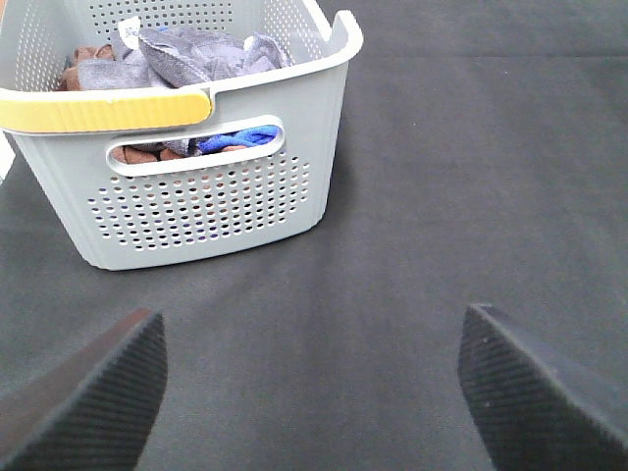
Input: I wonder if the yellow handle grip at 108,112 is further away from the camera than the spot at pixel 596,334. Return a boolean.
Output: False
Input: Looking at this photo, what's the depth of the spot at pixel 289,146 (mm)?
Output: Around 370 mm.
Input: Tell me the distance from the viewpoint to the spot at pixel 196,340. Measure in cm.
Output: Around 39.2 cm.
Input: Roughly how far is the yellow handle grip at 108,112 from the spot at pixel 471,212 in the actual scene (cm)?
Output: Around 36.2 cm.
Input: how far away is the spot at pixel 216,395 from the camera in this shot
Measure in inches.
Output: Around 14.3 in.
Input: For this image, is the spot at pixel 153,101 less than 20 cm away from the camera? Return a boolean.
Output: False
